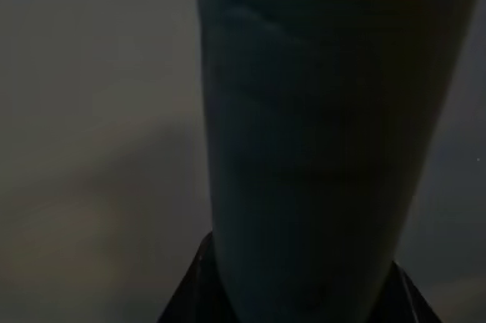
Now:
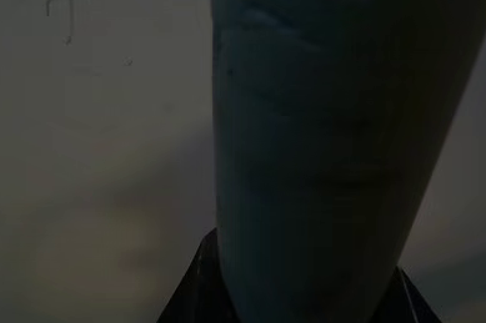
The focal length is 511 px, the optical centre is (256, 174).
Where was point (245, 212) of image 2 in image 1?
on the gripper
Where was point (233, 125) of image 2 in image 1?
on the gripper
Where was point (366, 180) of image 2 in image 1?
on the gripper
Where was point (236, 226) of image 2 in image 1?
on the gripper
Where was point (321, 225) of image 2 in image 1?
on the gripper
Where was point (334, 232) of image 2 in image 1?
on the gripper
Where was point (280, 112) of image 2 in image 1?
on the gripper
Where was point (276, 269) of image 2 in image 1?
on the gripper
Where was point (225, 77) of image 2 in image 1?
on the gripper
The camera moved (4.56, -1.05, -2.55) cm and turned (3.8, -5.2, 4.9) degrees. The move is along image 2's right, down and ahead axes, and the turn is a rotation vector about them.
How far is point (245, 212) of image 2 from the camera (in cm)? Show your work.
Same point in image 1: it moves with the camera, so can't triangulate
Depth by eye ≈ 6.1 cm
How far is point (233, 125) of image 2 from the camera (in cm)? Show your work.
Same point in image 1: it moves with the camera, so can't triangulate
Depth by eye ≈ 5.7 cm
